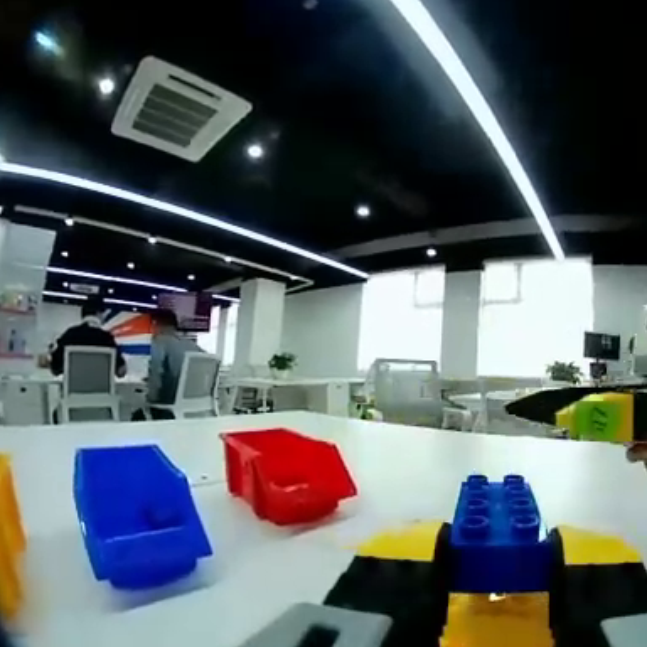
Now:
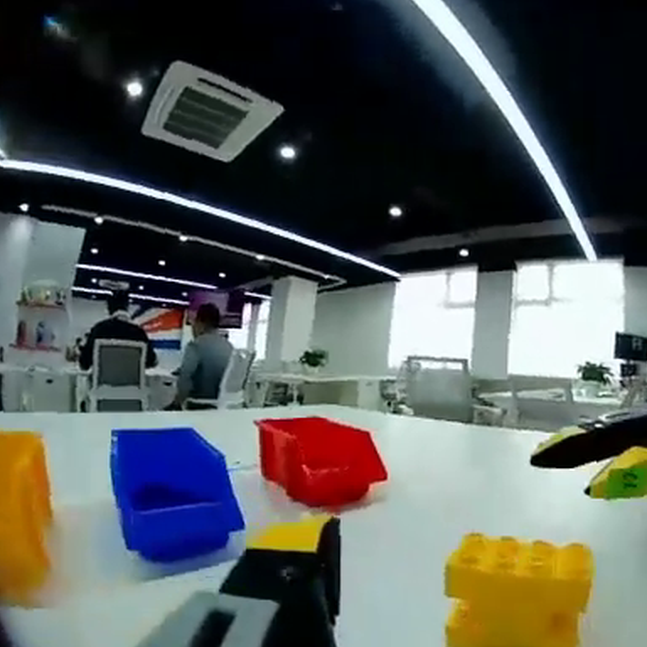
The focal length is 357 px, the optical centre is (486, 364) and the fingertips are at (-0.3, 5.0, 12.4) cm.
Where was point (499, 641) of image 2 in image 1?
out of view
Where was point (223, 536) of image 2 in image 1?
[190, 563]
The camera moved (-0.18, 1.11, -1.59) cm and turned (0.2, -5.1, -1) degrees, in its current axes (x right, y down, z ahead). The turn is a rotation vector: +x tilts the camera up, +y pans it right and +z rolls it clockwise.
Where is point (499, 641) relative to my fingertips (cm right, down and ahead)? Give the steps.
Match in image 1: out of view, so can't triangulate
Depth by eye ≈ 13.4 cm
Right of the camera ≈ 0.6 cm
Down from the camera ≈ 13.4 cm
From the fingertips = (right, down, depth) − fingertips = (0.6, 13.4, 13.4) − (-0.3, 5.0, 12.4) = (0.9, 8.4, 1.0) cm
If I closed now, would that point be between the fingertips? no
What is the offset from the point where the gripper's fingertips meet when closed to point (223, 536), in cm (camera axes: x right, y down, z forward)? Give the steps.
Match in image 1: (190, 563)
Lens distortion: too large to triangulate
Depth by eye ≈ 20.8 cm
Right of the camera ≈ -21.7 cm
Down from the camera ≈ 14.2 cm
From the fingertips = (right, down, depth) − fingertips = (-21.7, 14.2, 20.8) − (-0.3, 5.0, 12.4) = (-21.4, 9.2, 8.4) cm
If I closed now, would that point be between the fingertips? no
